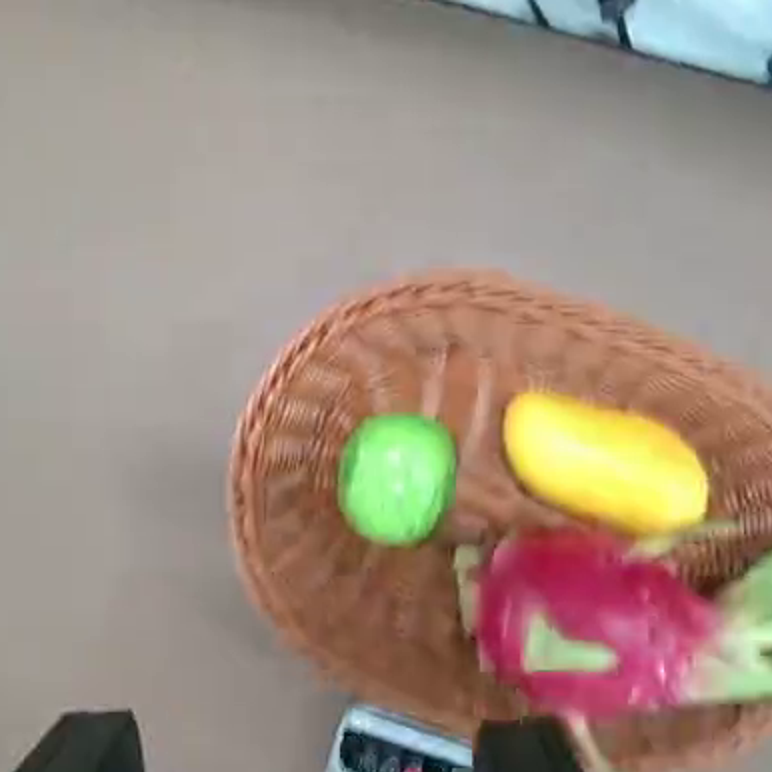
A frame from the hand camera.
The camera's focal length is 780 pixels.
1. Please work out how wide the yellow-orange fruit at x=605, y=461 is. Give it in centimetres. No need to be exact.
6 cm.
2. Determine whether the green apple at x=397, y=477 is narrower than 2.8 cm.
No.
3. Need to know how long the yellow-orange fruit at x=605, y=461 is before moving on. Give it in centimetres. No need to be exact.
12 cm.
4. Of the pink dragon fruit at x=601, y=621 and the round wicker basket at x=319, y=601, which one is farther from the camera?
The round wicker basket.
